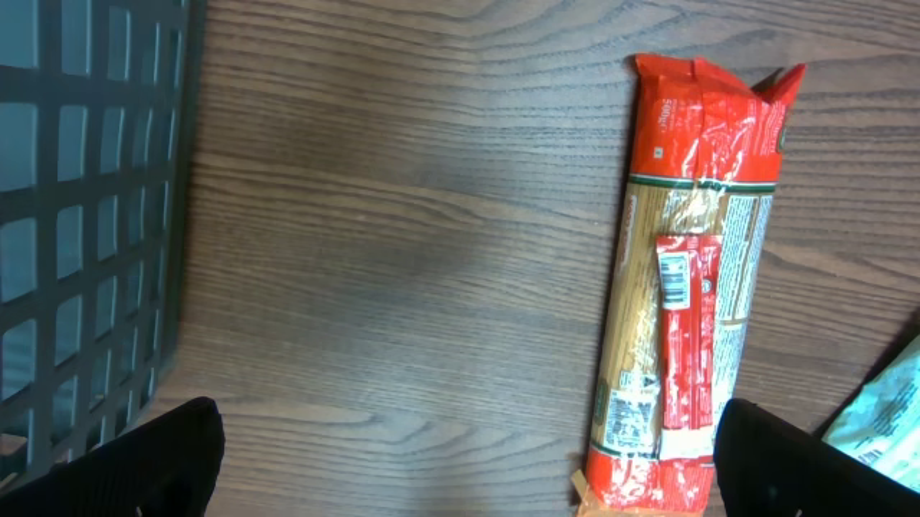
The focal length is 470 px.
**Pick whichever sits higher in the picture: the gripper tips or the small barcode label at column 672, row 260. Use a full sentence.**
The small barcode label at column 672, row 260 is higher in the picture.

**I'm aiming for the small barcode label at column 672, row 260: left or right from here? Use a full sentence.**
From the hand's current position, the small barcode label at column 672, row 260 is to the right.

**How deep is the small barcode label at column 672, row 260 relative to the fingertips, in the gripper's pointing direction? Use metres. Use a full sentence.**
In the pointing direction, the distance still to close between the jaws and the small barcode label at column 672, row 260 is 0.160 metres.

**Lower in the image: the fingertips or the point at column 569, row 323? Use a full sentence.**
In the image, the fingertips appear lower than the point at column 569, row 323.

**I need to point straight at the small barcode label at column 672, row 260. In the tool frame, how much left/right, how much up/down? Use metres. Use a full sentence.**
To center the small barcode label at column 672, row 260 on the tool axis, the gripper moves 0.116 metres right and 0.041 metres down.

